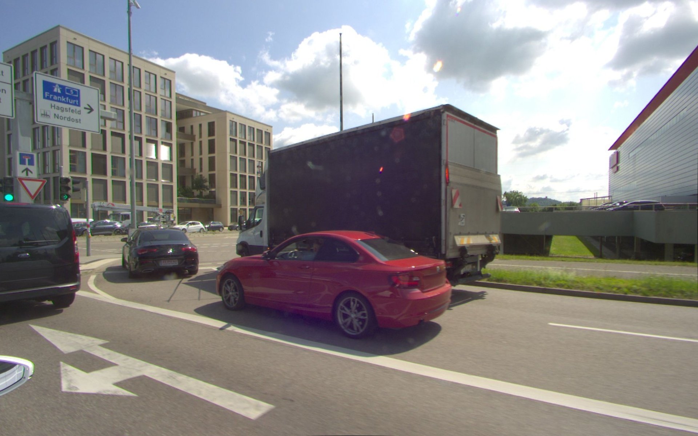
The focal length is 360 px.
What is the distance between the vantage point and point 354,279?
488 centimetres

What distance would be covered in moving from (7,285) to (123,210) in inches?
1632

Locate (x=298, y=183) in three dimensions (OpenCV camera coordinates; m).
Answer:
(-1.43, -1.13, 10.09)

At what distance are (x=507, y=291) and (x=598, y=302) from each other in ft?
5.77

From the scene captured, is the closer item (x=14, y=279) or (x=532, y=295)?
(x=14, y=279)

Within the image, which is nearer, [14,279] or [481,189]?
[14,279]

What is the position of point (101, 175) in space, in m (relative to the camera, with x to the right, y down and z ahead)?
(-36.26, -6.89, 52.22)

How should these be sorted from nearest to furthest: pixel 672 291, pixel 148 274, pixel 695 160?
pixel 672 291 → pixel 148 274 → pixel 695 160

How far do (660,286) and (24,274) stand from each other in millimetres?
11794

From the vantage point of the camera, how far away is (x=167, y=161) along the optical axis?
6153 cm

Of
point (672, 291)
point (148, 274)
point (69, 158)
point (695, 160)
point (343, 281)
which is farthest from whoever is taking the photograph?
point (695, 160)

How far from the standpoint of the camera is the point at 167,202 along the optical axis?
61.6 metres

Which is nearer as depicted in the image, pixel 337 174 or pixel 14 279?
pixel 14 279

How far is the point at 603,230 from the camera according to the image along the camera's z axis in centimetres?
1914

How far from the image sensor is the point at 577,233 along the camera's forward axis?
1971 centimetres

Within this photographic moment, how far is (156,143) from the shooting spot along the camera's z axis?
2356 inches

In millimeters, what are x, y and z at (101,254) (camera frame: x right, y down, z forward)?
(-11754, 1369, 16951)

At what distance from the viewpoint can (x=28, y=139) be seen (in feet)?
175

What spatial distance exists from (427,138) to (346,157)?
231cm

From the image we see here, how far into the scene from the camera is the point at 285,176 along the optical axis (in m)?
10.5

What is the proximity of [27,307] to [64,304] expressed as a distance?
0.64 m

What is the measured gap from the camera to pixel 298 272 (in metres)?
5.46

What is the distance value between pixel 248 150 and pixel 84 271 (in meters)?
76.7
